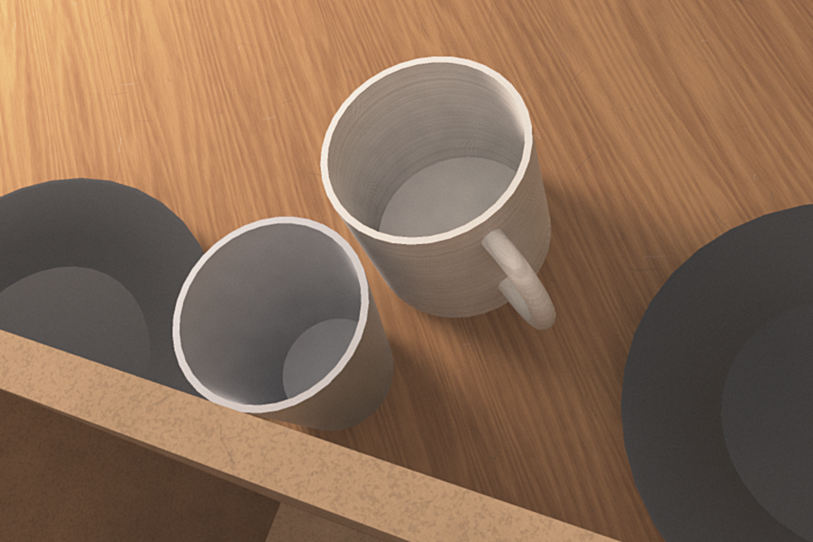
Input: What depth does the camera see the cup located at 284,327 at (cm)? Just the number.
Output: 41.5
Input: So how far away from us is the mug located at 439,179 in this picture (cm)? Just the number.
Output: 44.3
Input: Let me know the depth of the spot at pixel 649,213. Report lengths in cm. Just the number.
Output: 41.1
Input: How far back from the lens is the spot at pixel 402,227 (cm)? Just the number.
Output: 43.7
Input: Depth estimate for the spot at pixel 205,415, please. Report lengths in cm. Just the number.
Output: 18.2
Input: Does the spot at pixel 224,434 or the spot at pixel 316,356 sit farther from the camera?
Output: spot at pixel 316,356
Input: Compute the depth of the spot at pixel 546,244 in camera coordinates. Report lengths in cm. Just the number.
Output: 41.0
